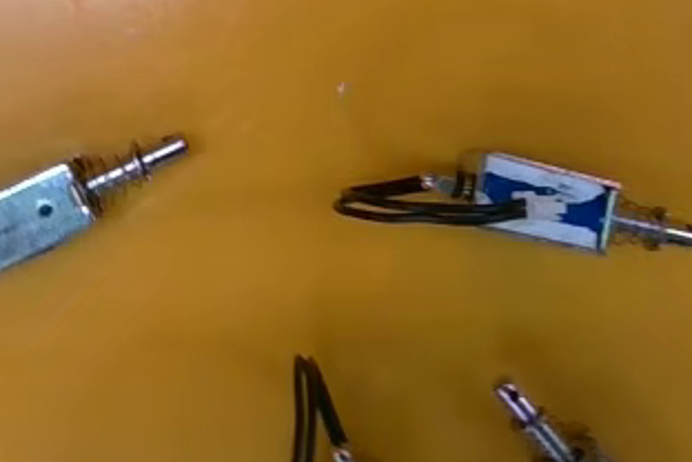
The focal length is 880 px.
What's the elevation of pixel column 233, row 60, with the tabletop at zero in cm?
0.0 cm
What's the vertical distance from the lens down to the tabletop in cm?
18.4 cm
